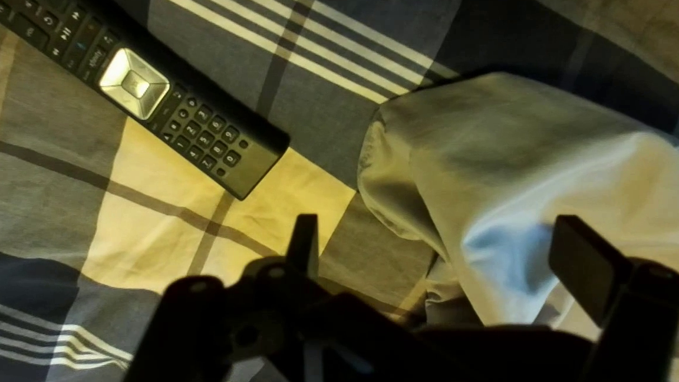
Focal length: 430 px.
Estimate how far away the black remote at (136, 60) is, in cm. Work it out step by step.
Actual size ≈ 4.8 cm
Edge pixels: (109, 99), (154, 37)
Apparent size = √((154 − 109)² + (99 − 37)²) = 77 px
Depth = focal length × actual size ÷ apparent size = 430 × 4.8 ÷ 77 = 26.8 cm
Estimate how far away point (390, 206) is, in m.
0.270
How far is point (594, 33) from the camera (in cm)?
25.7
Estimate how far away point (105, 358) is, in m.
0.362
